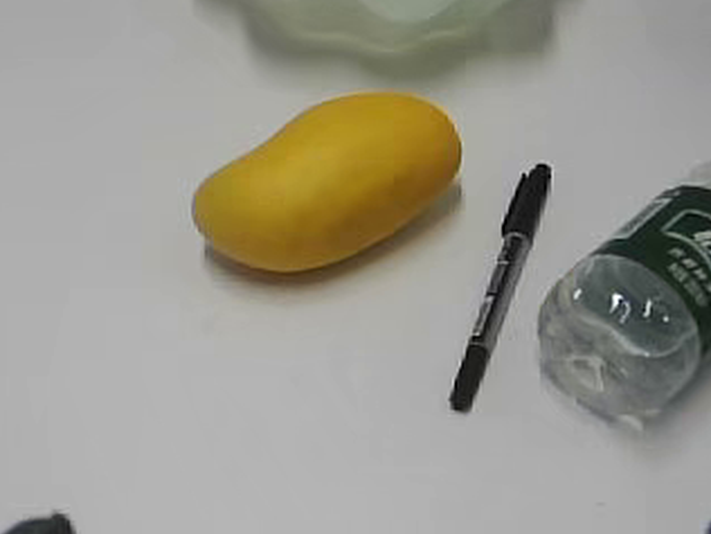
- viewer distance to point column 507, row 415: 420 mm
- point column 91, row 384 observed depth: 430 mm
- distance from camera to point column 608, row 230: 489 mm
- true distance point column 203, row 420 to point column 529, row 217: 168 mm
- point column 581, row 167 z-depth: 517 mm
